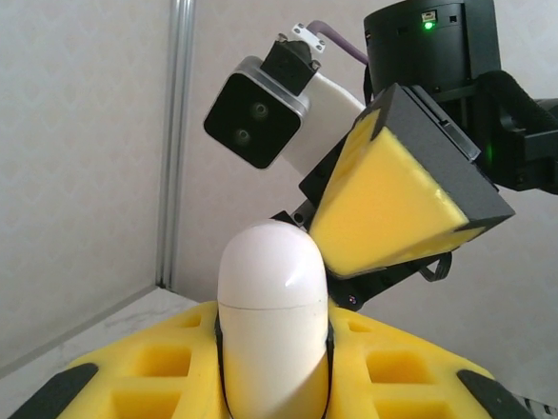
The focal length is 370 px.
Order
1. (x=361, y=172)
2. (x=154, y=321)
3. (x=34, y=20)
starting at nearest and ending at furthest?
(x=361, y=172)
(x=34, y=20)
(x=154, y=321)

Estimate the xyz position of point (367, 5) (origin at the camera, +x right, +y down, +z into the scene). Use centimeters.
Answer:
(14.9, -34.6, 63.6)

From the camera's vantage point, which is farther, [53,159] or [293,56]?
[53,159]

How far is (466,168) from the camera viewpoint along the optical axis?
121 millimetres

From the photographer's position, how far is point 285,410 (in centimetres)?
6.6

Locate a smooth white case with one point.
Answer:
[274, 299]

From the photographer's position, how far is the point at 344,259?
0.100 meters

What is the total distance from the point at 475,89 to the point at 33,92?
552 millimetres

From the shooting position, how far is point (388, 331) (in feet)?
0.250

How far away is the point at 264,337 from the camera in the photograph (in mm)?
65

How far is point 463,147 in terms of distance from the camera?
0.151 m

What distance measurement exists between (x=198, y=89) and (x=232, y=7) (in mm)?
174

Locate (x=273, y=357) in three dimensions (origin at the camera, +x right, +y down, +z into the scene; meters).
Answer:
(-0.001, 0.026, 0.065)

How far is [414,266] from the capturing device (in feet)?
0.546

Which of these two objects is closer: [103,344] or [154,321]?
[103,344]

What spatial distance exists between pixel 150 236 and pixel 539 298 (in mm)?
766

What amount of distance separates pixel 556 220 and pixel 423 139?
0.621 meters

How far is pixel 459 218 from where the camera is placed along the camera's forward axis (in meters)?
0.098
